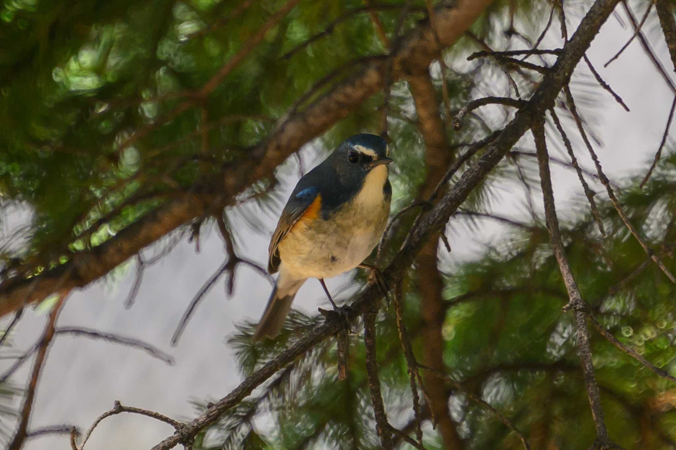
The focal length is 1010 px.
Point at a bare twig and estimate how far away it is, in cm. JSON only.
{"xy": [410, 361], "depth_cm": 49.5}
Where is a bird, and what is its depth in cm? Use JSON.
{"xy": [328, 224], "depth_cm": 62.5}
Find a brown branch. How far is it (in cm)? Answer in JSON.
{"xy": [36, 373], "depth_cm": 64.3}
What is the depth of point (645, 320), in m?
0.638
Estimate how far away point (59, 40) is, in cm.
64.5
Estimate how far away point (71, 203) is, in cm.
74.2
